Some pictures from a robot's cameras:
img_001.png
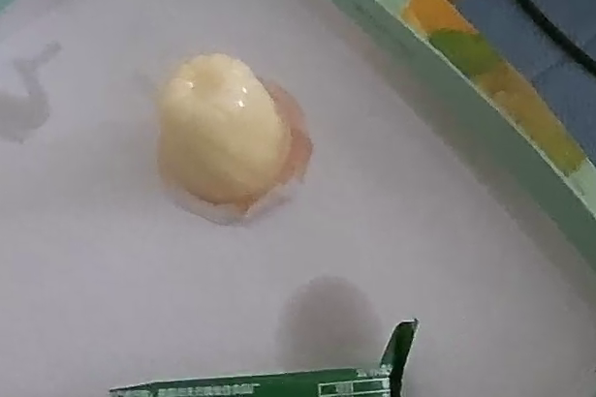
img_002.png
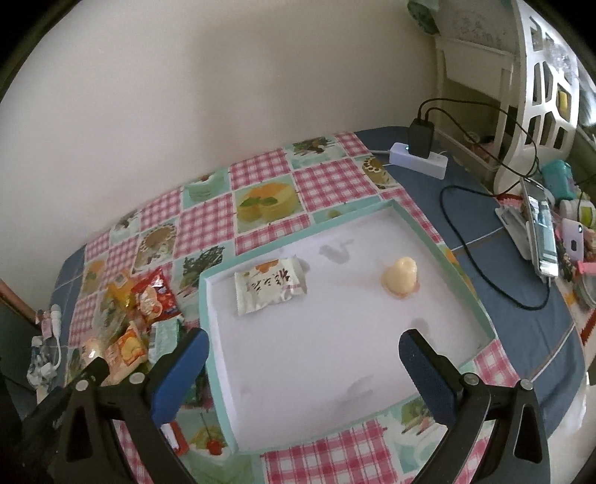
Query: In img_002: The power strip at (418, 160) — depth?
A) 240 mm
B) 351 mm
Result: B
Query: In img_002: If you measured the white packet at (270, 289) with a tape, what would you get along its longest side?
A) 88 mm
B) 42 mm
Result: A
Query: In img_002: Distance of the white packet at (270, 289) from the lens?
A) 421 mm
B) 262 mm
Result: B
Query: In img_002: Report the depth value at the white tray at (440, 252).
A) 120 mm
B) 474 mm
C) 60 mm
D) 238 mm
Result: D
